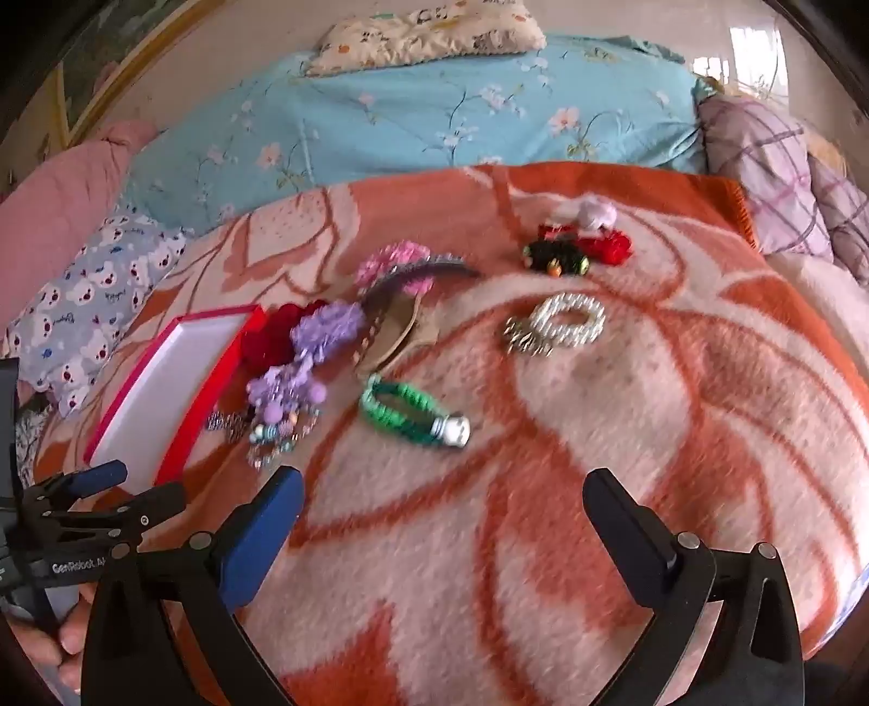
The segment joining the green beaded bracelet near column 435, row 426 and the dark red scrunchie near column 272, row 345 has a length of 26.2 cm.
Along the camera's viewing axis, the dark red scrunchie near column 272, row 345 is 36.8 cm out.
